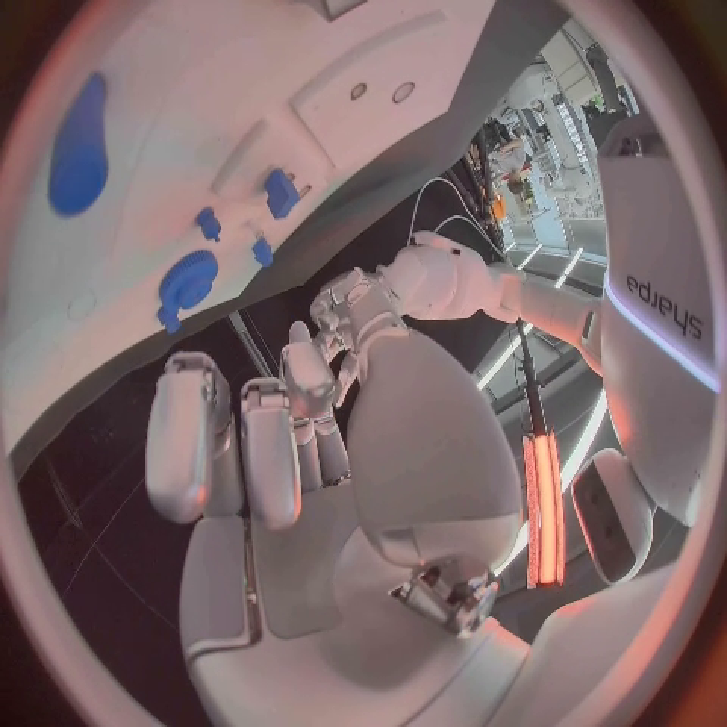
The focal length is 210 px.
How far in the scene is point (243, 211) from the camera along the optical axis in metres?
0.14

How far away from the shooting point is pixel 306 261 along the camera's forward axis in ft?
1.59

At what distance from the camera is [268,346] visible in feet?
3.41

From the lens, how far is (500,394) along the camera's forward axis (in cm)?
272.6

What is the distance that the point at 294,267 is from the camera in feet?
1.50

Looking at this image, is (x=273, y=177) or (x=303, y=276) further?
(x=303, y=276)

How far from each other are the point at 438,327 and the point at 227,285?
1223 mm

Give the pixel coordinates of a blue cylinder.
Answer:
(79, 144)

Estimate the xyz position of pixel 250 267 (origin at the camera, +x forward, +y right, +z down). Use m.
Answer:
(0.260, -0.153, -0.111)

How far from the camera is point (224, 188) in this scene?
101 mm

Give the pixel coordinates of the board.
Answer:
[182,78]

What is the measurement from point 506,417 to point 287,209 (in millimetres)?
3523

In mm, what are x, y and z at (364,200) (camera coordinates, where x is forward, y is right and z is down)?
(350, 15, -253)

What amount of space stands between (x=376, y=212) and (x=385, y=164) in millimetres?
276

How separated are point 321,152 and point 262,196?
0.194 feet

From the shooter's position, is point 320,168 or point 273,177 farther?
point 320,168

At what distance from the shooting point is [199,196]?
0.09 meters

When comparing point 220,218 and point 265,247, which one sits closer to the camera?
point 220,218

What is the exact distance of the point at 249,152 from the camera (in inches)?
3.54
